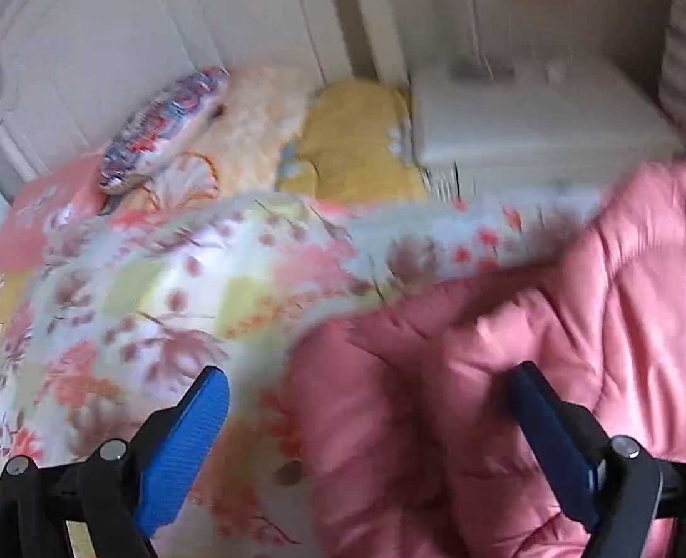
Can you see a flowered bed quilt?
yes
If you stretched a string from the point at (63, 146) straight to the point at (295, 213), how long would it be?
approx. 1.355m
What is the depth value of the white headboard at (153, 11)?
approx. 0.750m
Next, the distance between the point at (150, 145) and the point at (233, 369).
approx. 0.604m
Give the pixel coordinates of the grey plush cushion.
No grey plush cushion in view, so I can't say.
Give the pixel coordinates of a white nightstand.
(528, 124)
